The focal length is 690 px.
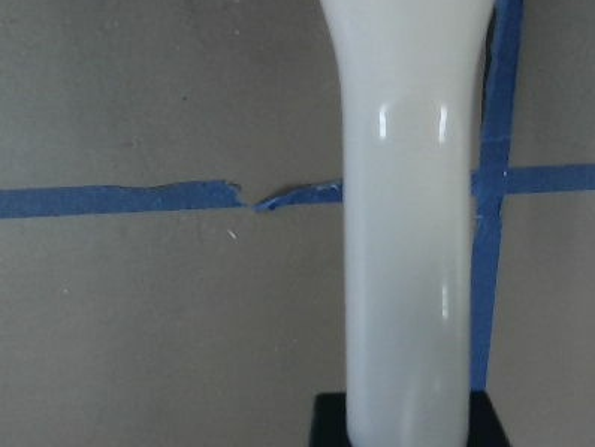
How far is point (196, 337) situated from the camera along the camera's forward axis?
0.255 m

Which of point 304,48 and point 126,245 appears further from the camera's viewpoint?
point 126,245

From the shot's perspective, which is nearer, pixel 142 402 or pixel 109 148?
pixel 109 148

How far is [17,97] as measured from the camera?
21.1cm

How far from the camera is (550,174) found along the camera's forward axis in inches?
8.83

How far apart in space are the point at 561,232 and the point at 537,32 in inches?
2.87

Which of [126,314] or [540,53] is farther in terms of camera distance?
[126,314]

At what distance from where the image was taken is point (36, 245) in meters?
0.236

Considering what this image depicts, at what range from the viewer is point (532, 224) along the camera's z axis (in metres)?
0.234

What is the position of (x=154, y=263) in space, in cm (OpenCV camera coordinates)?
(-4.8, 1.3, 24.0)

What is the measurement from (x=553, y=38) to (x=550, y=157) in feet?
0.132

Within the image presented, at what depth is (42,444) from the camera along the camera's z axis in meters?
0.278

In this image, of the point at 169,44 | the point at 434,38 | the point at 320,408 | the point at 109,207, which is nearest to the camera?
the point at 434,38

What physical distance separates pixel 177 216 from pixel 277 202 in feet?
0.108

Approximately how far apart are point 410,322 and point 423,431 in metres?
0.021

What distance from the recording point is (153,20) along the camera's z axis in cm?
19.9

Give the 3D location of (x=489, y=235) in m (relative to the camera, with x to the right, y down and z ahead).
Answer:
(0.066, 0.004, 0.235)

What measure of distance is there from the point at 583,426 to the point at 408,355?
0.619 ft

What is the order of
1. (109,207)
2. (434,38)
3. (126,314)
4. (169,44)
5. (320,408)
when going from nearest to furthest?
1. (434,38)
2. (320,408)
3. (169,44)
4. (109,207)
5. (126,314)

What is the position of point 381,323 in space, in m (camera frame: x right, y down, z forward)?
(0.016, 0.019, 0.130)

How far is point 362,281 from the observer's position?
0.131m

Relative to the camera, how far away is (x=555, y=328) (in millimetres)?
256
